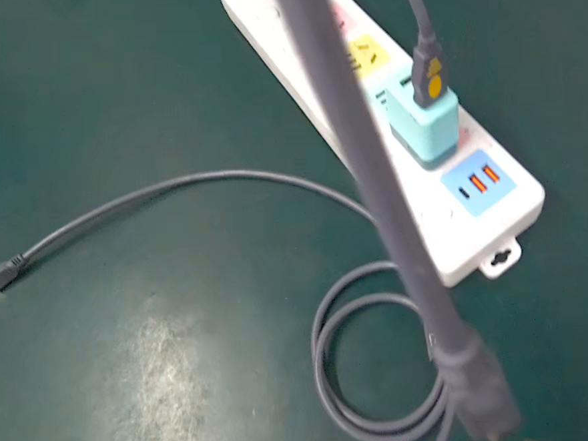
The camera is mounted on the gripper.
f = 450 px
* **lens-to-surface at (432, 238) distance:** 25.1 centimeters
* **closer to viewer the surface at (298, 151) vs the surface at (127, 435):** the surface at (127, 435)
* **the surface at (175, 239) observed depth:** 33.0 centimeters
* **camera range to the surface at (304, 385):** 26.0 centimeters
